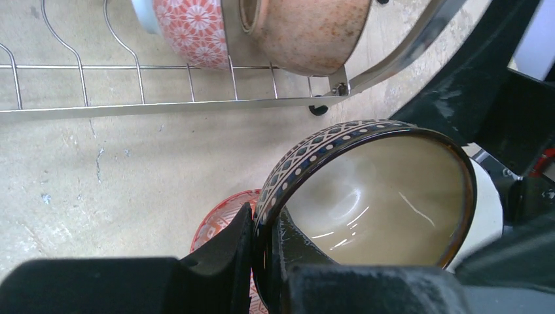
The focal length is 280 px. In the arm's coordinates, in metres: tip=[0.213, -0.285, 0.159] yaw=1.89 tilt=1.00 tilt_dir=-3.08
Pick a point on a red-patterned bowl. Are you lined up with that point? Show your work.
Red-patterned bowl: pixel (218, 218)
Spot straight below the gripper: (230, 202)
Gap right in the picture ≈ -0.008 m
Gap up in the picture ≈ -0.014 m
Picture right, in the arm's axes = (cos(yaw), sin(yaw)) = (cos(1.89), sin(1.89)) = (-0.314, 0.949)
Picture up, in the arm's axes = (-sin(yaw), cos(yaw)) = (-0.949, -0.314)
Move = gap right × picture right + gap up × picture up = -0.008 × (-0.314, 0.949) + (-0.014) × (-0.949, -0.314) = (0.016, -0.003) m
Goal = tip + move = (0.213, -0.285) + (0.016, -0.003) = (0.229, -0.288) m
Distance to move = √(0.016² + (-0.003)²) = 0.016 m
Lined up (within 0.02 m)? 0.016 < 0.02, so yes
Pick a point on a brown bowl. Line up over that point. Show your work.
Brown bowl: pixel (305, 34)
Spot straight below the gripper: (230, 202)
Gap right in the picture ≈ 0.031 m
Gap up in the picture ≈ 0.113 m
Picture right, in the arm's axes = (cos(yaw), sin(yaw)) = (cos(1.89), sin(1.89)) = (-0.314, 0.949)
Picture up, in the arm's axes = (-sin(yaw), cos(yaw)) = (-0.949, -0.314)
Move = gap right × picture right + gap up × picture up = 0.031 × (-0.314, 0.949) + 0.113 × (-0.949, -0.314) = (-0.117, -0.006) m
Goal = tip + move = (0.213, -0.285) + (-0.117, -0.006) = (0.096, -0.291) m
Distance to move = √((-0.117)² + (-0.006)²) = 0.117 m
Lined up before the move (within 0.02 m)? 0.117 ≥ 0.02, so no
